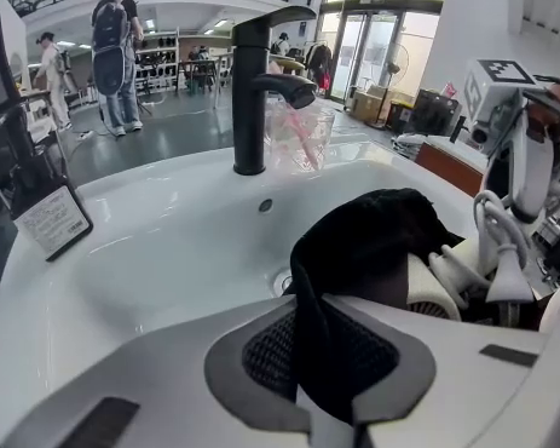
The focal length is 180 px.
Of the point at column 323, row 56 and the white sink near column 163, row 243, the more remote from the camera is the point at column 323, row 56.
Along the camera's viewing axis, the point at column 426, row 189 is 26.6 cm out.
The range from the camera to the black faucet near column 252, row 86 is 16.1 cm.
The scene depth at the point at column 267, row 234 is 25.8 cm.
